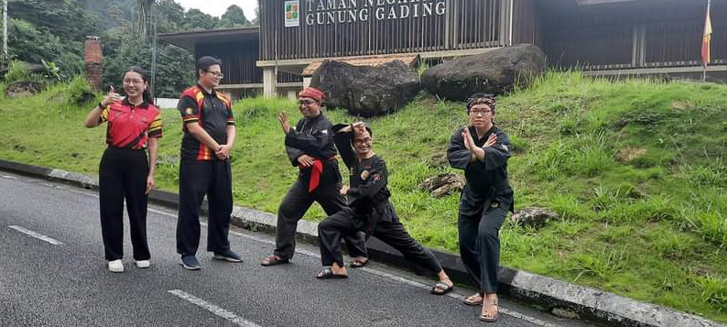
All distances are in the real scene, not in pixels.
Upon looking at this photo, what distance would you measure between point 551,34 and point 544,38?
12.4 inches

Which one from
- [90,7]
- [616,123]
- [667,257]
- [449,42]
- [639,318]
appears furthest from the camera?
[90,7]

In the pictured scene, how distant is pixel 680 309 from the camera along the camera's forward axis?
13.8 ft

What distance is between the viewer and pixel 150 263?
531 centimetres

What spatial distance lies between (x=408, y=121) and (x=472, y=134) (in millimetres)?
6307

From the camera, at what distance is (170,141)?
1300 cm

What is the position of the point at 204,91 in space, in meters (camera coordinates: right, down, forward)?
(-1.49, -0.68, 5.24)

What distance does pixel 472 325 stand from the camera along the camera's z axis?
405 centimetres

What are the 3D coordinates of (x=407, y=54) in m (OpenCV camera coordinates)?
(1.20, -2.95, 15.10)

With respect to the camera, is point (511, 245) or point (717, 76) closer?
point (511, 245)

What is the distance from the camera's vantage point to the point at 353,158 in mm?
5218

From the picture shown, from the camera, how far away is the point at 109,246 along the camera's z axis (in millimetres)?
4980

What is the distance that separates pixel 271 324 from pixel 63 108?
52.7 feet

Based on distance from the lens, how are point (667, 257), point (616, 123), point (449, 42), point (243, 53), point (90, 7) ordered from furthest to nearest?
point (90, 7), point (243, 53), point (449, 42), point (616, 123), point (667, 257)

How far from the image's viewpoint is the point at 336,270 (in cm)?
510

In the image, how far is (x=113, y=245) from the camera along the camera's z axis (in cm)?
500

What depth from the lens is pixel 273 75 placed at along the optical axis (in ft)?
58.0

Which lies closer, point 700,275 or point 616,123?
point 700,275

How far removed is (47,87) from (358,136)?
18.8 meters

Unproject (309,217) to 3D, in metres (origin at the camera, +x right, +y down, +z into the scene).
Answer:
(-0.71, 0.70, 7.23)

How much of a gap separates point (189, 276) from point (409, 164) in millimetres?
4554

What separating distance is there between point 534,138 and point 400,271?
413cm

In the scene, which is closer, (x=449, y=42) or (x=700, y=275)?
(x=700, y=275)
